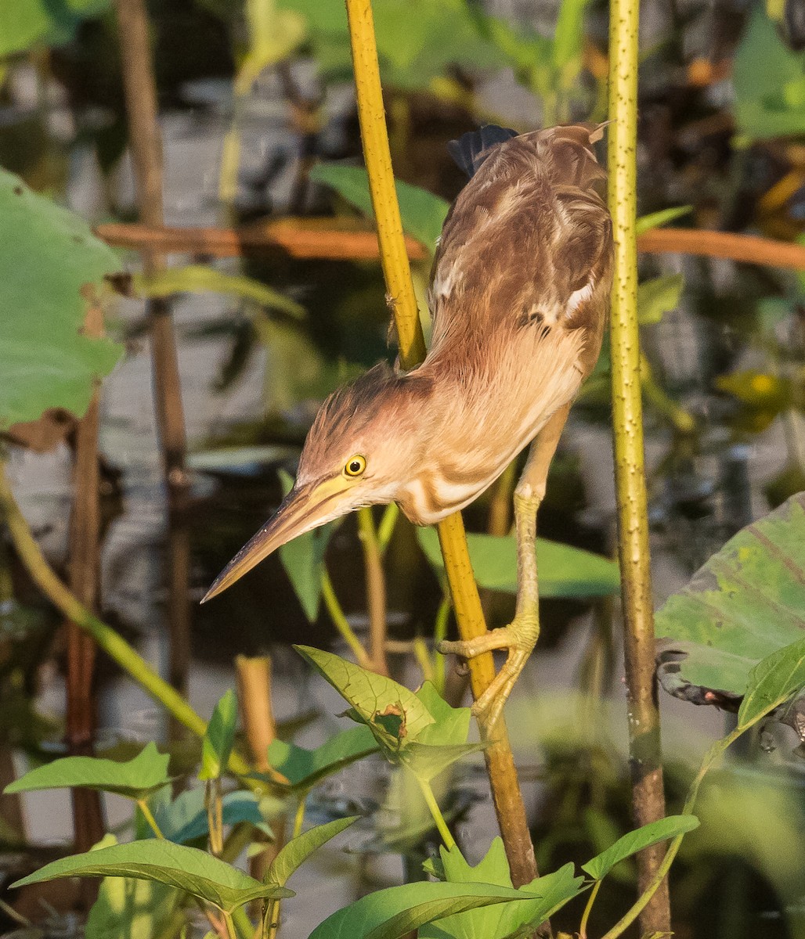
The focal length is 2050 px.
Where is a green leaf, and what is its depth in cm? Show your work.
Position in the image: (166, 872)
Edge pixels: (17, 881), (293, 895)
Size in the image = sqrt((293 - 17)^2 + (895 - 881)^2) = 276 px
Physical size: about 7.6 cm
Depth = focal length * physical size / size in the image = 2050 * 7.6 / 276 = 56.4 cm
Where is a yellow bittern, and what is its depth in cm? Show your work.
Position in the image: (477, 369)
Edge pixels: (444, 651), (580, 125)
Size in the image = sqrt((580 - 444)^2 + (651 - 125)^2) = 543 px
Physical size: about 17.8 cm
Depth = focal length * physical size / size in the image = 2050 * 17.8 / 543 = 67.2 cm
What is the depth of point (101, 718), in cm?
92.1
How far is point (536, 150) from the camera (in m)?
0.737
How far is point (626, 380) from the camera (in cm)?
65.6
